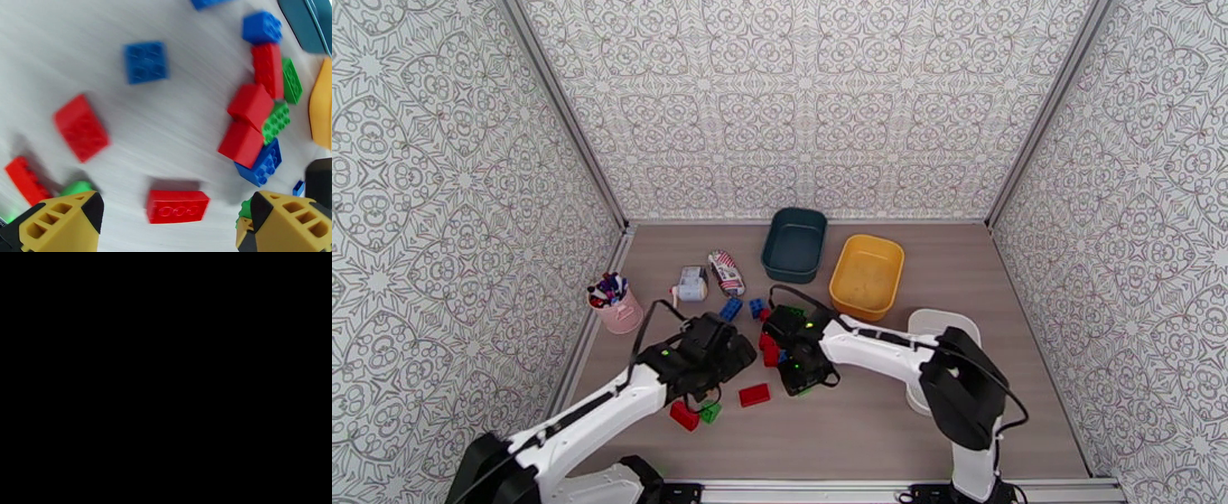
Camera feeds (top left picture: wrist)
how much further does the gripper need to advance to be level with the loose legos at (176, 205)
Measure in cm. A rough figure will do. Digits only.
Answer:
5
If the jaws kept going straight ahead, would they pass within 4 cm of the loose legos at (176, 205)? Reply YES or NO.
Answer:
NO
